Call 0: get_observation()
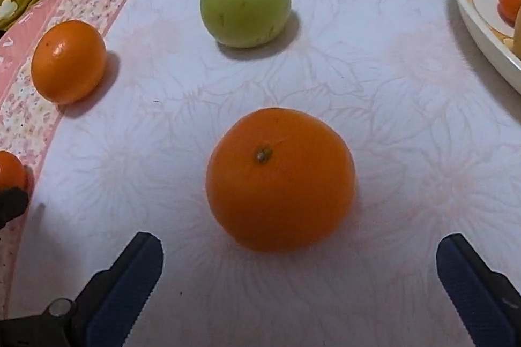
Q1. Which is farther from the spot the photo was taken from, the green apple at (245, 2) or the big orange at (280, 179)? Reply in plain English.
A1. The farther one is the green apple.

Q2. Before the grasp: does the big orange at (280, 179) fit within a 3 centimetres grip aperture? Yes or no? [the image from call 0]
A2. No

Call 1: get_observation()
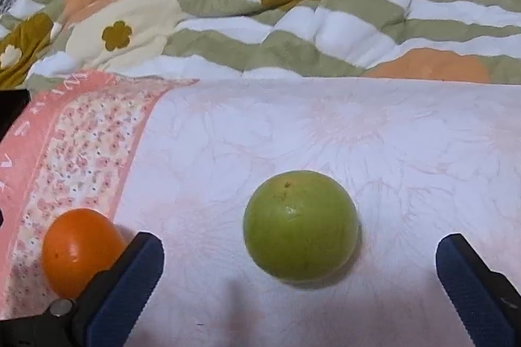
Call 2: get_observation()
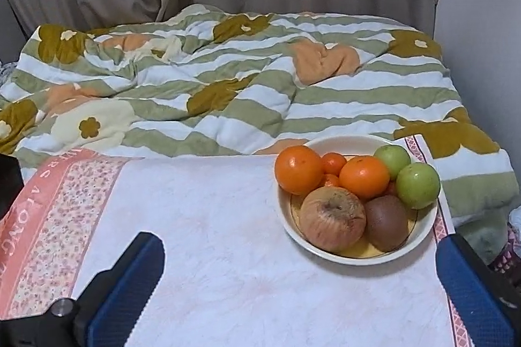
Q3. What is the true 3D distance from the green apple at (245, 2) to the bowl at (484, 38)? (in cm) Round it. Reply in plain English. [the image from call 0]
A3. I'd say 13 centimetres.

